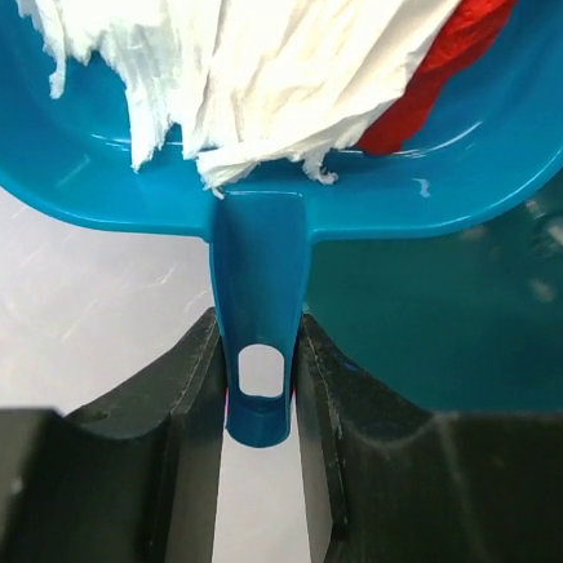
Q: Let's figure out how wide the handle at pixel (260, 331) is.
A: Measured across, the handle at pixel (260, 331) comes to 1.9 cm.
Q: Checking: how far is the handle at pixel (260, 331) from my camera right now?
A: Seen from the camera, the handle at pixel (260, 331) lies at a depth of 12.3 cm.
